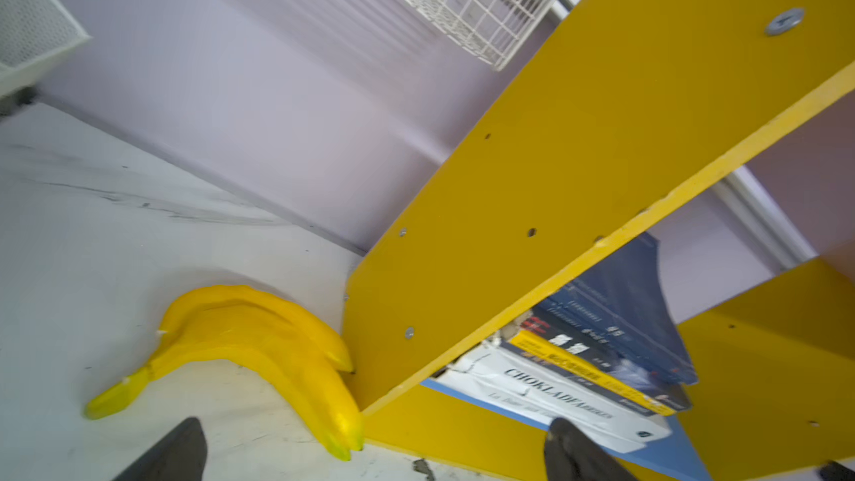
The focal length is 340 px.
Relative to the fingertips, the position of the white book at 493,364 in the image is higher.
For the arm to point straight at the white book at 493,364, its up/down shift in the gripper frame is 10.3 cm down.
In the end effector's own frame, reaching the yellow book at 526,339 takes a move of 9.6 cm right, 6.3 cm down and 11.0 cm forward.
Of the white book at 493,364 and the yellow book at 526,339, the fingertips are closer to the yellow book.
